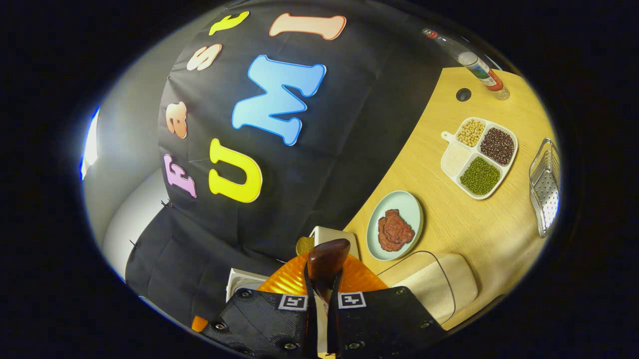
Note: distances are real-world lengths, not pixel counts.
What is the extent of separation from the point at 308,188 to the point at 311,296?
545 millimetres

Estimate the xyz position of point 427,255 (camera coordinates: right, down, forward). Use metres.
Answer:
(0.203, 0.158, 0.229)

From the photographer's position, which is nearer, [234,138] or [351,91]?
[351,91]

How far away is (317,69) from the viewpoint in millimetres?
380

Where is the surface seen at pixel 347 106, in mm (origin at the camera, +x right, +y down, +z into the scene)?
(81, -261, 436)

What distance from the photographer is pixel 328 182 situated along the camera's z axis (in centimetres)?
58.7

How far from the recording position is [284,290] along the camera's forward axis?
0.07 meters

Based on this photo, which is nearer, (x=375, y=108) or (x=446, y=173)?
(x=446, y=173)

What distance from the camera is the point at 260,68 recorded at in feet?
1.27

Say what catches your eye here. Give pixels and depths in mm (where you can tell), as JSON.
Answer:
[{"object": "bottle", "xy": [472, 60]}, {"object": "dark wooden spoon", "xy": [327, 259], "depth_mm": 89}, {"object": "board", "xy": [434, 286]}, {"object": "pale plate", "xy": [414, 209], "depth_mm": 313}, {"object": "wire rack", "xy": [544, 187]}]

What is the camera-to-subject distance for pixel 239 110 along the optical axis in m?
0.48

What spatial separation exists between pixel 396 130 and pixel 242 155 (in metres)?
0.57

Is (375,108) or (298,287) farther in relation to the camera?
(375,108)

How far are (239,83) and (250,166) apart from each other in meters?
0.38

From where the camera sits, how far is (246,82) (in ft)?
1.37

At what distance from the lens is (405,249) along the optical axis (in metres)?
0.29

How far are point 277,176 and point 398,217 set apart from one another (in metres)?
0.45

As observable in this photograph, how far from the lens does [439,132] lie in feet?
0.99
